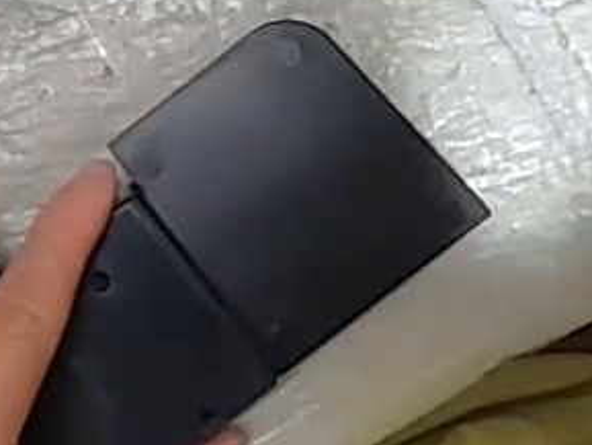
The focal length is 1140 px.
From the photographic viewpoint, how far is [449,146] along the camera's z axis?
30.4cm

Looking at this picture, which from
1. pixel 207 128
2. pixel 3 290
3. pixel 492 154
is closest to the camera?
pixel 3 290

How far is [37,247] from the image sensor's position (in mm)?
254

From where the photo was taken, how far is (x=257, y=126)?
27.7 cm

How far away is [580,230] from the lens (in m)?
0.308

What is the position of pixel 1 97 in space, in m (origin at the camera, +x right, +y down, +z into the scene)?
(-0.078, -0.033, 0.295)

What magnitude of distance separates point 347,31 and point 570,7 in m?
0.058

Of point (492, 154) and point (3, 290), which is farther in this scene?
point (492, 154)

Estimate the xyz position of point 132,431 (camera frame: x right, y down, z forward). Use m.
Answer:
(-0.040, 0.051, 0.276)

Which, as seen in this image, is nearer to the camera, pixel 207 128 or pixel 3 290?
pixel 3 290

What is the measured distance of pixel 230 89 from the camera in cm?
27.5

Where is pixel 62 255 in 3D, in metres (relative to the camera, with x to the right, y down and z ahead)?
(-0.053, 0.008, 0.256)

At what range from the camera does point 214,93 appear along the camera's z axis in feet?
0.902

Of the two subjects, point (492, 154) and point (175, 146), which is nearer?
point (175, 146)

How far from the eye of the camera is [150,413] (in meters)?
0.276

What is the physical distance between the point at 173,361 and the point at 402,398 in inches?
2.86

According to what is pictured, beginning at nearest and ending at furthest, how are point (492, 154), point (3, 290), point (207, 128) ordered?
point (3, 290), point (207, 128), point (492, 154)

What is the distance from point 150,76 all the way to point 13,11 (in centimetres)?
4.0

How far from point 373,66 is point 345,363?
0.262 feet

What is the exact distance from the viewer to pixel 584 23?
0.301m

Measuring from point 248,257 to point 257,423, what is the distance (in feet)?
0.172

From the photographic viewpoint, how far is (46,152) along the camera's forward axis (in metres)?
0.298
